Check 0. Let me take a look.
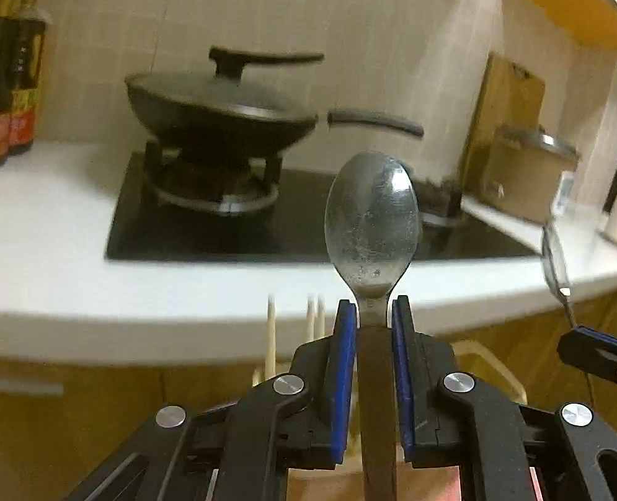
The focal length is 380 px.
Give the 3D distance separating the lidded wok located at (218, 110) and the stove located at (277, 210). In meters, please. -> about 0.190m
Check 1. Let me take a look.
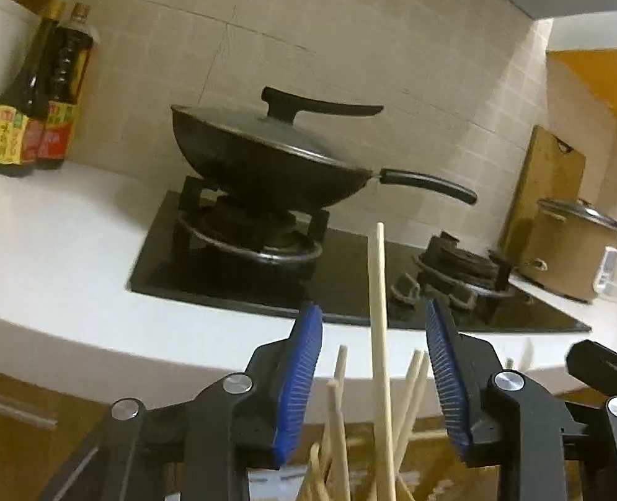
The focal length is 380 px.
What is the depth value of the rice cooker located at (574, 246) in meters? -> about 0.770m
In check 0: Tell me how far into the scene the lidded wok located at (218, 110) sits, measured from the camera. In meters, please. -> about 0.421m
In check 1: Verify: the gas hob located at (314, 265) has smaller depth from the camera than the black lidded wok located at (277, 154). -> no
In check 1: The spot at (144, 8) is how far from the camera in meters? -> about 0.619m
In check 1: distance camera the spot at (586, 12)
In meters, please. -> about 0.662m
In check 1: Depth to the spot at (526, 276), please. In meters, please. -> about 0.890m
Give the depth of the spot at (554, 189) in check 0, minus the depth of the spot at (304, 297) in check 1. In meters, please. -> 0.428m
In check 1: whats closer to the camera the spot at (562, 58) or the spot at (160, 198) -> the spot at (160, 198)
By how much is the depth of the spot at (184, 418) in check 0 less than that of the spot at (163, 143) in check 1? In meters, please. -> 0.657m
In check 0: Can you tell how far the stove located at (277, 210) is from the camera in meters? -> about 0.569m
